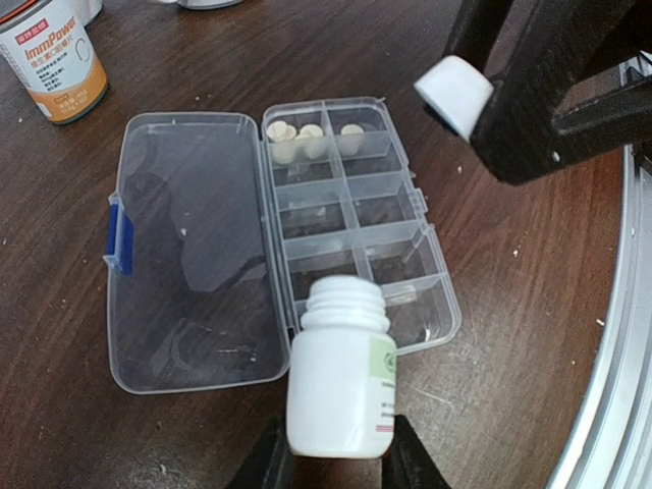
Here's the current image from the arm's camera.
From this vantage point, how far off is the spot at 137,458? Roughly is fine.
=> 4 inches
How far would I have to move to get from the uncapped white bottle at 339,382 to the spot at 137,63 in a straight line? Roughly is fine.
=> 10 inches
What's the depth of the uncapped white bottle at 339,382 in this frame? Roughly is fine.
=> 3 inches
Which object has the greater depth, the spot at 65,269 or the spot at 374,105?
=> the spot at 374,105
From the camera's viewpoint, is the spot at 102,335 closer in than the spot at 137,63?
=> yes
